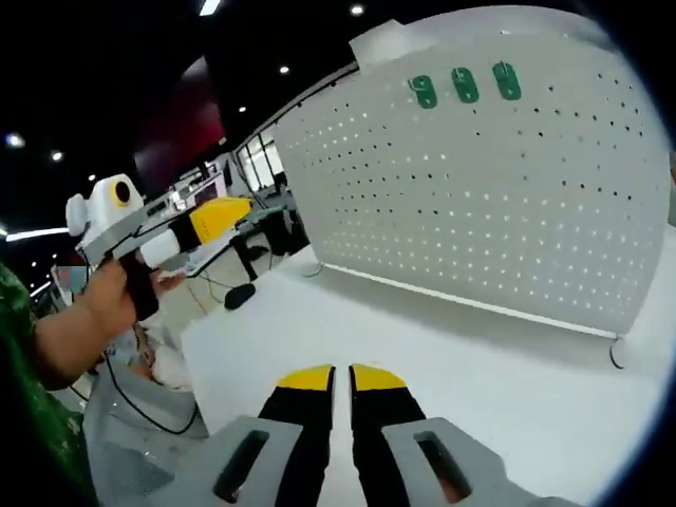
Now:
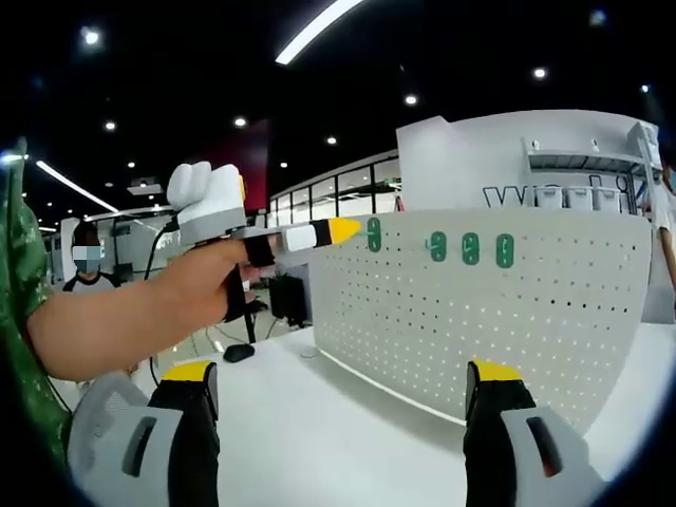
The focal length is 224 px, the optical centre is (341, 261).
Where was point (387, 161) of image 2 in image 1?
[347, 74]
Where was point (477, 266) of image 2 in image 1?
[479, 103]
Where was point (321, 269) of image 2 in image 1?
[298, 171]
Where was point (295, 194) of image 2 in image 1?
[263, 134]
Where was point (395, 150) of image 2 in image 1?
[354, 62]
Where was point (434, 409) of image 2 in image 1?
[470, 298]
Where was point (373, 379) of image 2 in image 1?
[389, 278]
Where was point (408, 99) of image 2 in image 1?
[353, 10]
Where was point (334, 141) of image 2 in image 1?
[286, 69]
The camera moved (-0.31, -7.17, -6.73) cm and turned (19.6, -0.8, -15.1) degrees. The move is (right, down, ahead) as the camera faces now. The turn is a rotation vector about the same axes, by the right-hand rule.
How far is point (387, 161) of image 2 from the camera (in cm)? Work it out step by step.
In image 1: (347, 74)
Lens distortion: too large to triangulate
Estimated depth ≈ 373.1 cm
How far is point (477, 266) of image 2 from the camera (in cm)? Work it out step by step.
In image 1: (479, 103)
Lens distortion: too large to triangulate
Estimated depth ≈ 26.7 cm
